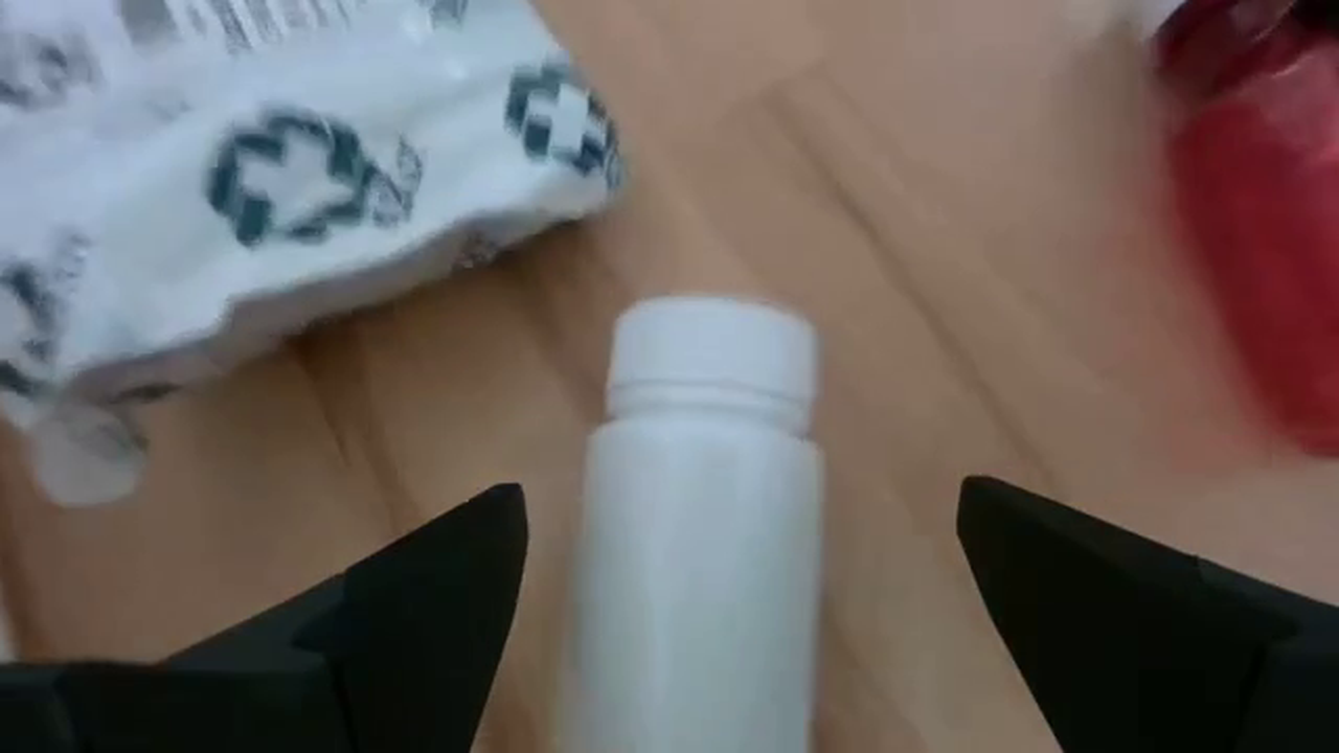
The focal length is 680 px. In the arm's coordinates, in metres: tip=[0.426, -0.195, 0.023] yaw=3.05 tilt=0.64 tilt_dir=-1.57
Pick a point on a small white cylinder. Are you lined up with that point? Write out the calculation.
Small white cylinder: at (701, 526)
Going straight down, the gripper lands at: (737, 500)
Error right in the picture ~ -0.005 m
Error up in the picture ~ -0.004 m
Picture right, in the arm's axes = (cos(yaw), sin(yaw)) = (cos(3.05), sin(3.05)) = (-0.996, 0.091)
Picture up, in the arm's axes = (-sin(yaw), cos(yaw)) = (-0.091, -0.996)
Move = error right * picture right + error up * picture up = -0.005 * (-0.996, 0.091) + (-0.004) * (-0.091, -0.996) = (0.005, 0.004) m
Goal = tip + move = (0.426, -0.195) + (0.005, 0.004) = (0.431, -0.191) m
Distance to move = sqrt(0.005**2 + 0.004**2) = 0.006 m
Lined up (within 0.02 m)? 0.006 < 0.02, so yes
